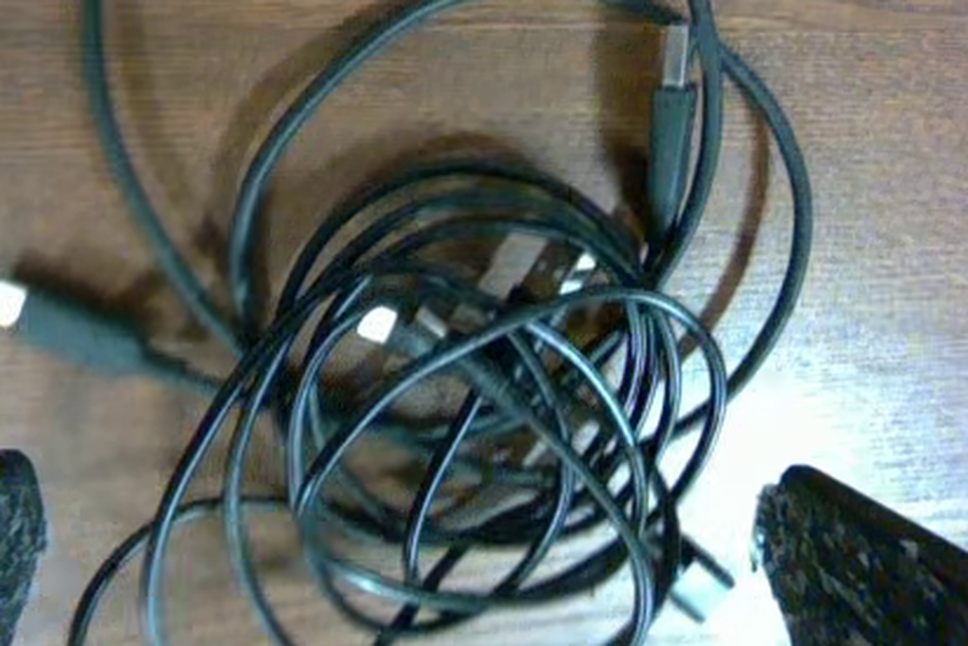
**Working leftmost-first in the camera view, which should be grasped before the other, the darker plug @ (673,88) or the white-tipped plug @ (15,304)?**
The white-tipped plug

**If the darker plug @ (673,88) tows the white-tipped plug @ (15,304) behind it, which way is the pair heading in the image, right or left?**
Right

